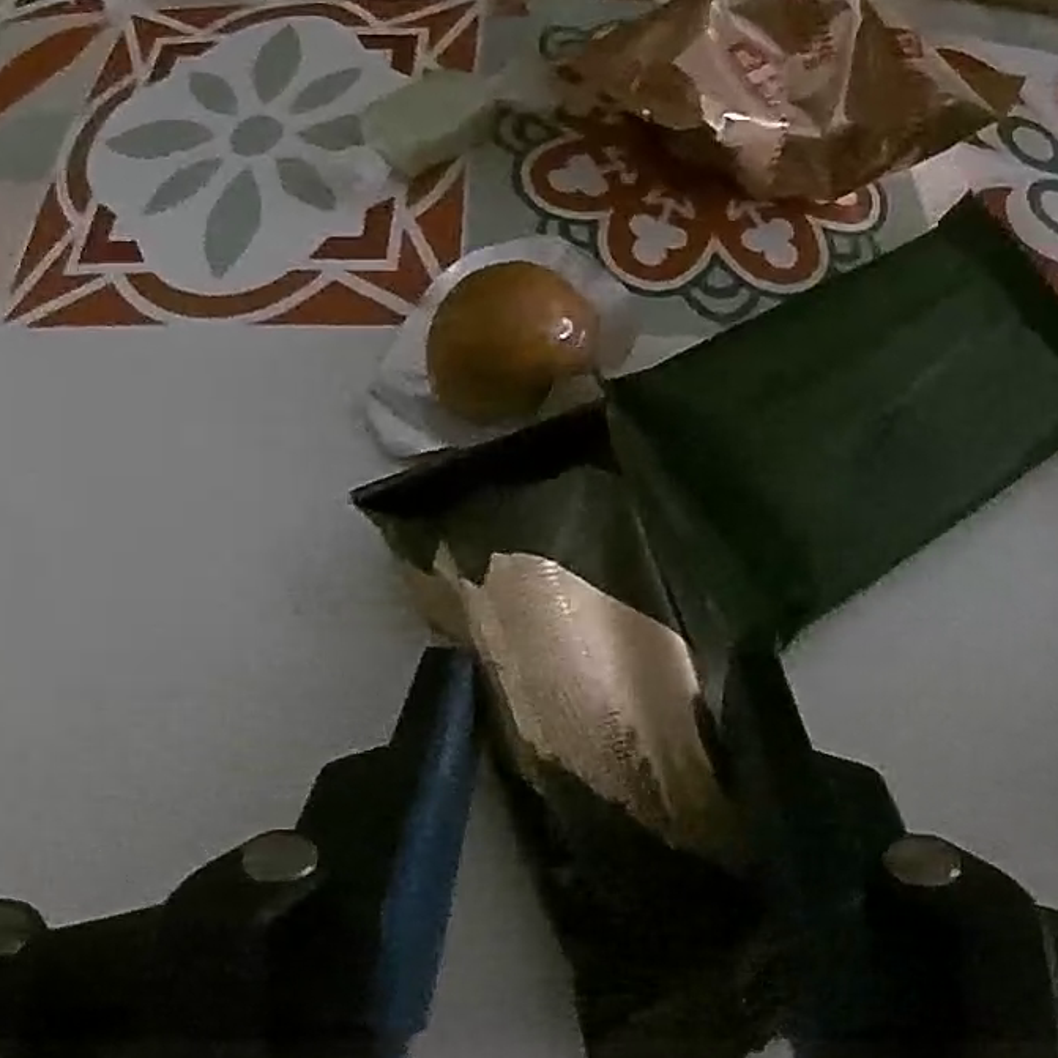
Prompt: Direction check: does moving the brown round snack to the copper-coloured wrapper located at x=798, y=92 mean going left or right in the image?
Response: right

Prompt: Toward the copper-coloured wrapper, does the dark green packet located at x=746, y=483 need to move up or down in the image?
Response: up

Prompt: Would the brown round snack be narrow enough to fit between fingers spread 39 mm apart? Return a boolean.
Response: true

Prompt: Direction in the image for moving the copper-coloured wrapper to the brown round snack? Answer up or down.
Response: down

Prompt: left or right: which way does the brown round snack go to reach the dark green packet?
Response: right

